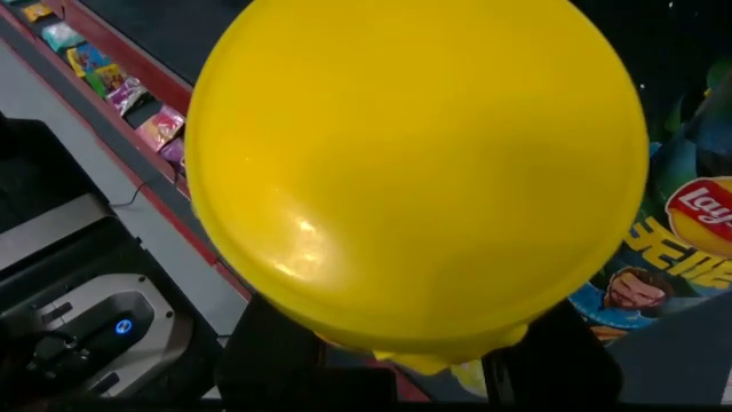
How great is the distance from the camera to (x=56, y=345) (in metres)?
0.40

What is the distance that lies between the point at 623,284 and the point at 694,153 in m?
0.08

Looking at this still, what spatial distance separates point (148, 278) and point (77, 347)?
92 mm

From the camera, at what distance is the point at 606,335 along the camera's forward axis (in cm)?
24.0

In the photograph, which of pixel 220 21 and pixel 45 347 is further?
pixel 220 21

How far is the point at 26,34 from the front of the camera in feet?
4.11

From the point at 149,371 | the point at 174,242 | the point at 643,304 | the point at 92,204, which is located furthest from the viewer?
the point at 174,242

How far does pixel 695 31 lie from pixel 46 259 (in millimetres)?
716

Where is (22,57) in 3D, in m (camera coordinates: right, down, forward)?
(-1.537, -0.676, 1.737)

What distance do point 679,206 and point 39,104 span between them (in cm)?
219.9

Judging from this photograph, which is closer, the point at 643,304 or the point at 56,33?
the point at 643,304

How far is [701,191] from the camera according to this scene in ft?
0.48

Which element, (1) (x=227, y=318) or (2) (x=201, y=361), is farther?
(1) (x=227, y=318)

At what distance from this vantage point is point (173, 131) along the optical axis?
3.102ft

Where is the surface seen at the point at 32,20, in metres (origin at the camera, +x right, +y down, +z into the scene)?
(-1.043, -0.593, 1.217)

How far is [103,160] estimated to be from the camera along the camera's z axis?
150.6cm

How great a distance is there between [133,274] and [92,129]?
1.43m

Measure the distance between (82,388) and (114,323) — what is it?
0.225 ft

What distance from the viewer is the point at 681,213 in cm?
15.7

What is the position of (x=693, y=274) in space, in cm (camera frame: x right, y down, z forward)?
(14.7, 3.0, 17.0)

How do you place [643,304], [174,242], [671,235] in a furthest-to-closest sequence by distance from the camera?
1. [174,242]
2. [643,304]
3. [671,235]

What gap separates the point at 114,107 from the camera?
3.329 ft

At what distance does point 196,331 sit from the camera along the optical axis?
42.5 cm
